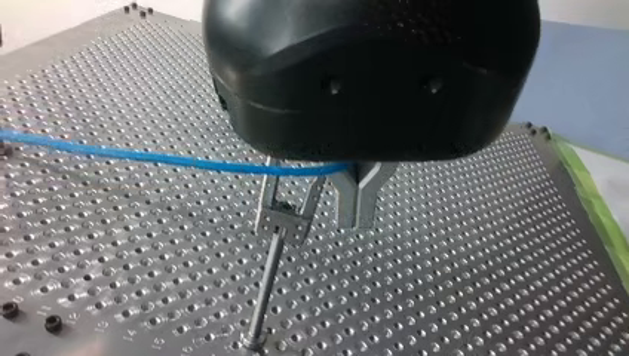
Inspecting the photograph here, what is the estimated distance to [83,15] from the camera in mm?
749

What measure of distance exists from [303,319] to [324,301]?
2.7 centimetres

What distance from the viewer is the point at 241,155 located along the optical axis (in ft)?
1.720

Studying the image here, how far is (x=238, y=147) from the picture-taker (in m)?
0.535

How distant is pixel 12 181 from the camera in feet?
1.300

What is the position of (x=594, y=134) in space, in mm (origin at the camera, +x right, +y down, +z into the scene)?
(588, -114, 966)

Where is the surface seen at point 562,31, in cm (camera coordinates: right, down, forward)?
(63.2, -40.3, 116.9)

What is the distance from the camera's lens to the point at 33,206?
379 millimetres

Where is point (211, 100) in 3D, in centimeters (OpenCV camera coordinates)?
(-14.6, -12.0, 61.6)

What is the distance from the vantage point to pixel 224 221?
424 mm

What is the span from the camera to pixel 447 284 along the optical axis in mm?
436

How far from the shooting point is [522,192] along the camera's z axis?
24.86 inches

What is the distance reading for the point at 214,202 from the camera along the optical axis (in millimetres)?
446

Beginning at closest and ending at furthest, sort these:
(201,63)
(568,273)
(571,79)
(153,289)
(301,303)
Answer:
(153,289), (301,303), (568,273), (201,63), (571,79)

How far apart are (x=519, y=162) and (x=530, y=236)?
8.16 inches

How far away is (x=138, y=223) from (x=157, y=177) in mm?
72

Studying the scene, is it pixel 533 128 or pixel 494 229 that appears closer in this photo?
pixel 494 229

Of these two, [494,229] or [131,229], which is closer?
[131,229]

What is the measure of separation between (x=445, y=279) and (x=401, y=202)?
0.393 feet

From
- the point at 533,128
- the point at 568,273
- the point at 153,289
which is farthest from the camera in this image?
the point at 533,128

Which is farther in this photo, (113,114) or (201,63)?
(201,63)

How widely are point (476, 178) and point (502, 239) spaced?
132 millimetres

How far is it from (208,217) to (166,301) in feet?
0.333
